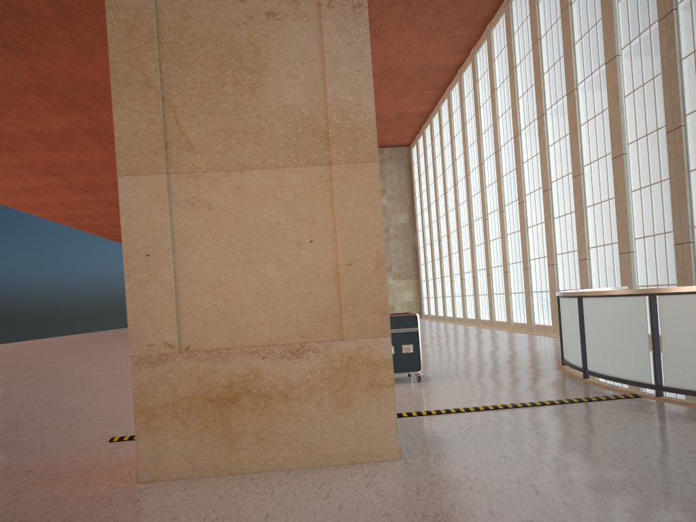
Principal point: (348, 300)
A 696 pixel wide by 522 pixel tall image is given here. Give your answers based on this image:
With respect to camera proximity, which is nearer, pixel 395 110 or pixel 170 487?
pixel 170 487

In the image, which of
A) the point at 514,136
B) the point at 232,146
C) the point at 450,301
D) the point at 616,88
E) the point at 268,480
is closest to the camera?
the point at 268,480

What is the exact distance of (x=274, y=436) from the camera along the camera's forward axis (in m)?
7.00

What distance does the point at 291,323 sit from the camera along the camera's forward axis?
7050mm

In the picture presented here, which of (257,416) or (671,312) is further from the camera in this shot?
(671,312)

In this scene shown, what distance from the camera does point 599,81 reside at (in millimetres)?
22994

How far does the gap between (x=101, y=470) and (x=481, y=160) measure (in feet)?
112

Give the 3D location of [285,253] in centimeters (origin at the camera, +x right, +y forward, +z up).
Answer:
(-73, 705, 55)

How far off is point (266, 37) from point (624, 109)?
18.3m

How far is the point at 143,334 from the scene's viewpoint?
6.91 metres

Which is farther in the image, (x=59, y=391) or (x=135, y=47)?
(x=59, y=391)

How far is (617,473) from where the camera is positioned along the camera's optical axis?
6.00 meters

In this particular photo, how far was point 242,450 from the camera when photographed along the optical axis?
6972 millimetres

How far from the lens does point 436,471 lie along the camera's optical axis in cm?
651

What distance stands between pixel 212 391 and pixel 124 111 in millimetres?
3385

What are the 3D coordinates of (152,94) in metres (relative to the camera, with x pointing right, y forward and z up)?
(-2.25, 6.93, 2.38)

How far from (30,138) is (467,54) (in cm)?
3607

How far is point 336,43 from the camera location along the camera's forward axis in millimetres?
7078

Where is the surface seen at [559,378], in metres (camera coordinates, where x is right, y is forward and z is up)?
(4.39, 12.50, -1.62)

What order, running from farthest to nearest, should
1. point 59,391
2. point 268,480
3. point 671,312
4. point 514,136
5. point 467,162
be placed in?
point 467,162 → point 514,136 → point 59,391 → point 671,312 → point 268,480

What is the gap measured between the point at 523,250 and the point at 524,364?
704 inches

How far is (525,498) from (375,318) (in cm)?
261

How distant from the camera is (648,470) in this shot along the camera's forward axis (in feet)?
19.7
